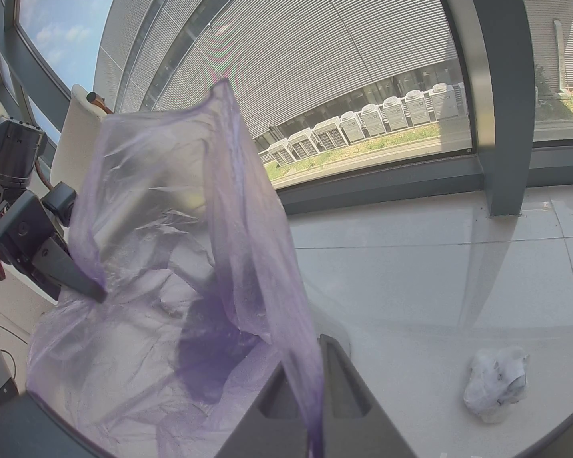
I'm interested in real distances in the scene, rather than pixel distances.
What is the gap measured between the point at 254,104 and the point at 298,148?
0.18m

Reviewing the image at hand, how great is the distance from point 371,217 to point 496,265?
31.2 centimetres

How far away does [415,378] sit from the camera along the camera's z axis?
9.83 inches

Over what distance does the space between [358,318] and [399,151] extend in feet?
1.37

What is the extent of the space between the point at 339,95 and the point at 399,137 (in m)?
0.18

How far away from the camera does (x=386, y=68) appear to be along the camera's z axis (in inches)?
12.84

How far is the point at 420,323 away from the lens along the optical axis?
29.7cm

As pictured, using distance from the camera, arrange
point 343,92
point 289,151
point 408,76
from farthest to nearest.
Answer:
point 289,151 → point 343,92 → point 408,76

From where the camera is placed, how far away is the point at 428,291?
0.32 meters

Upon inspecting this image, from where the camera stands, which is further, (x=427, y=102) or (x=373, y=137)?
(x=373, y=137)

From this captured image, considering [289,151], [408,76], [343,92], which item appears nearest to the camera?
[408,76]

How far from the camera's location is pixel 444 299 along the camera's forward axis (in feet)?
0.95

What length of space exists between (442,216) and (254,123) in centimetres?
58.3

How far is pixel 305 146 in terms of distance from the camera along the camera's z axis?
1.969 feet

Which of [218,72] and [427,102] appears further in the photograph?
[218,72]

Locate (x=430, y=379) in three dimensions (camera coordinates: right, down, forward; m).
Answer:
(0.220, 0.242, 0.232)

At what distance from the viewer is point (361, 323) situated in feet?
1.21

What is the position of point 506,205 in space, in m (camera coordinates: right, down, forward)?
(0.404, -0.047, 0.254)

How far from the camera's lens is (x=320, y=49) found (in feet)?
1.16

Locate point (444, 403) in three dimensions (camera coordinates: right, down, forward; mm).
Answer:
(229, 268, 195)

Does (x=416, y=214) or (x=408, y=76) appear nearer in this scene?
(x=408, y=76)

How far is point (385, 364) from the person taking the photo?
0.30 metres

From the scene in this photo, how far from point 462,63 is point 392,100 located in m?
0.17
